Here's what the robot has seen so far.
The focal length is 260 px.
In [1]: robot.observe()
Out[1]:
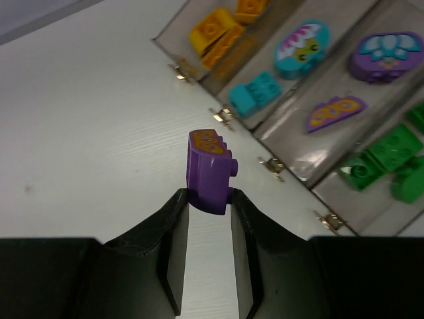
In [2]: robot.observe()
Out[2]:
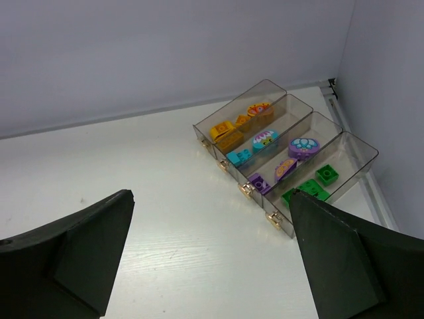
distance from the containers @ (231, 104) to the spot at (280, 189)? 24.9 cm
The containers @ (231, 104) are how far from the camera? 63.8 cm
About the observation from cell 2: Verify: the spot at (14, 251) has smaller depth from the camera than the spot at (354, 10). yes
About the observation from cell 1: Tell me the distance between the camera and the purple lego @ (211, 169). 13.2 cm
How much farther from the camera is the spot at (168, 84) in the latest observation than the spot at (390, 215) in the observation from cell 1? 43.5 cm
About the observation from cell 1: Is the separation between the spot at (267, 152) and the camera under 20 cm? no
